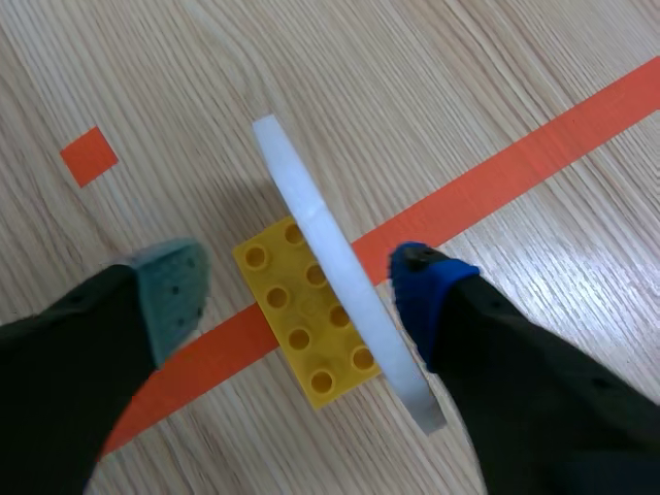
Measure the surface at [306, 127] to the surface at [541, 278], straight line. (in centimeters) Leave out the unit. 12.1
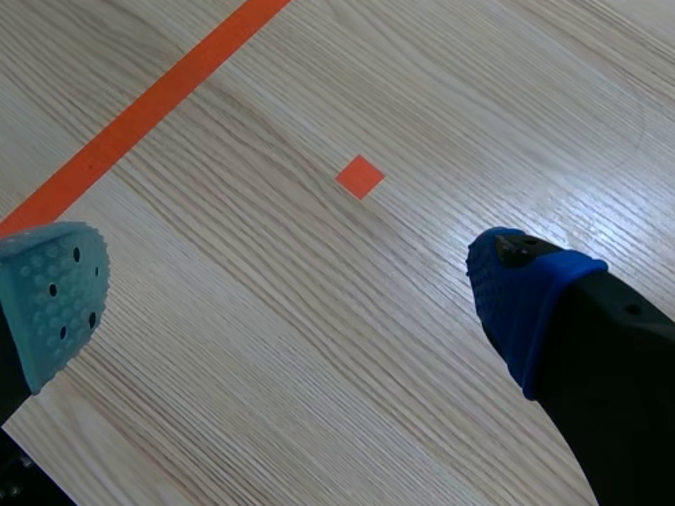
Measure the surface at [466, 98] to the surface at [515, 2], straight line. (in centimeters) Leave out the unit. 8.2
